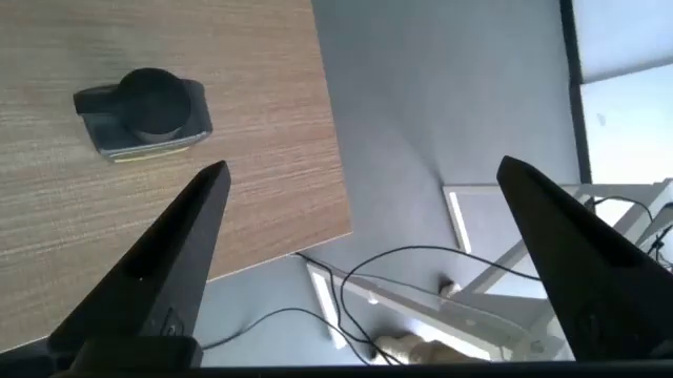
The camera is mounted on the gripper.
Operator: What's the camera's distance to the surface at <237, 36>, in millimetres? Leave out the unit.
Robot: 316
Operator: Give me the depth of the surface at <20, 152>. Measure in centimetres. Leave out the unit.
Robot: 23.8
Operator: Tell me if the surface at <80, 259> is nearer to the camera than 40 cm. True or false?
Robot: true
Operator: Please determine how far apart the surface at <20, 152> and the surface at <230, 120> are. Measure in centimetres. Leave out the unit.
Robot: 15.3
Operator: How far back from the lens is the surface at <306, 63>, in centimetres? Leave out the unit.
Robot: 35.5
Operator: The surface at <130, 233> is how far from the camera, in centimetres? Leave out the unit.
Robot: 27.7
